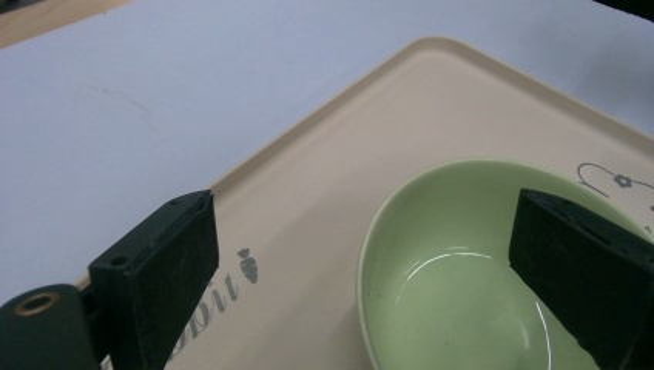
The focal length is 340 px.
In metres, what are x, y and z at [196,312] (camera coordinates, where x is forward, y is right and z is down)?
(0.163, -0.064, 0.062)

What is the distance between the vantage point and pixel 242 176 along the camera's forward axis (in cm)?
20.4

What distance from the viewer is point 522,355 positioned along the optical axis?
0.525ft

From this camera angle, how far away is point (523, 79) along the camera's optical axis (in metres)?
0.271

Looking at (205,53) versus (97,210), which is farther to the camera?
(205,53)

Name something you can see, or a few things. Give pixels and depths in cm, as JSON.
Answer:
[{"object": "bowl", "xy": [463, 270], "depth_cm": 18.3}]

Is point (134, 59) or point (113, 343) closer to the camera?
point (113, 343)

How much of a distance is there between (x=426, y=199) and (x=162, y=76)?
0.221m

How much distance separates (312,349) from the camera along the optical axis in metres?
0.159

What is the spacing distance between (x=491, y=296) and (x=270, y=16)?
11.50 inches

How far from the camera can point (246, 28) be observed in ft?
0.982

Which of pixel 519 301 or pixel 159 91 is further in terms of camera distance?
pixel 159 91

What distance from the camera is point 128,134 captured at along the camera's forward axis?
224 millimetres

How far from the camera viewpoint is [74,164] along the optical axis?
20.8 centimetres

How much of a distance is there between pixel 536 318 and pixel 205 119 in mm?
233

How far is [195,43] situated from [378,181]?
0.198 m

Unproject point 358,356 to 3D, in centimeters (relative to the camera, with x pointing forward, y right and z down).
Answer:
(15.9, 1.5, 8.2)

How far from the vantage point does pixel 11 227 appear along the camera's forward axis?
0.598 ft
